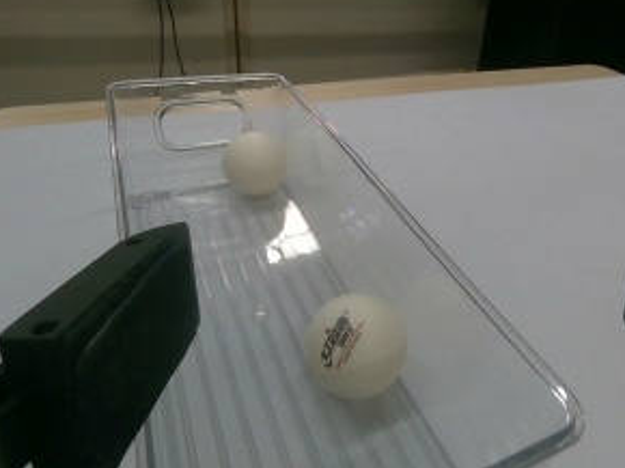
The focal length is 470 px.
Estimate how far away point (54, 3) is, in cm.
117.6
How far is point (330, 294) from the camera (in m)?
0.238
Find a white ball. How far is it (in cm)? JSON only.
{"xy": [356, 331], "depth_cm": 17.0}
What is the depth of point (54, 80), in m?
1.262
